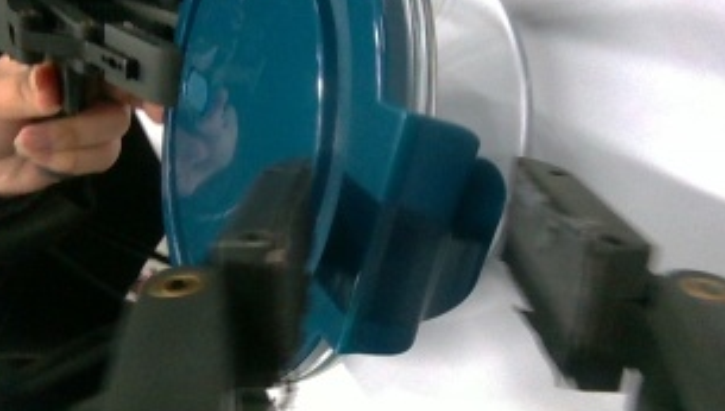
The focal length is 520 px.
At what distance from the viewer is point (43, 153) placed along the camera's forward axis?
26.3 centimetres

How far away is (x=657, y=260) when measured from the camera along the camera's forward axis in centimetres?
13.3

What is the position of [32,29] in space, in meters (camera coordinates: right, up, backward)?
(-0.132, 0.070, -0.199)

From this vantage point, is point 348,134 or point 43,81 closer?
point 348,134

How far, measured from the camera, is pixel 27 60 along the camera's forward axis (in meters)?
0.207

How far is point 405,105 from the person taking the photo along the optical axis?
91mm

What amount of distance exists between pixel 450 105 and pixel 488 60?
0.073 feet

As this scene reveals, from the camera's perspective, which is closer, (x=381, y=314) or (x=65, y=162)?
(x=381, y=314)

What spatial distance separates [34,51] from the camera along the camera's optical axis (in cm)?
20.0

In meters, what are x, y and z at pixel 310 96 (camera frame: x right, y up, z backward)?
(-0.013, 0.028, -0.131)

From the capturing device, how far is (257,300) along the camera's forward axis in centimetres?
7.2

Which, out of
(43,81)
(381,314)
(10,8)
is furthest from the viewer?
(43,81)

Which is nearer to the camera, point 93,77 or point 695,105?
point 695,105

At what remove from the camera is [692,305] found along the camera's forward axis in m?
0.066

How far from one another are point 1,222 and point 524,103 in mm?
349

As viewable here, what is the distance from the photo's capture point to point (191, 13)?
0.195 metres

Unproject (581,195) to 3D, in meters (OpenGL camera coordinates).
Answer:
(0.036, 0.002, -0.086)

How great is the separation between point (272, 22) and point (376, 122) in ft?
0.256

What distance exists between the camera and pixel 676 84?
0.475 ft

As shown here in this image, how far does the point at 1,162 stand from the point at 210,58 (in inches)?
7.70

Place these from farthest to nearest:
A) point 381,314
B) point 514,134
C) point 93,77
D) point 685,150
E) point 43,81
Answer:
point 93,77 > point 43,81 > point 514,134 > point 685,150 > point 381,314

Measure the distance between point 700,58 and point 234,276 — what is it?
143 millimetres

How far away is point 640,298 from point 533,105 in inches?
4.60
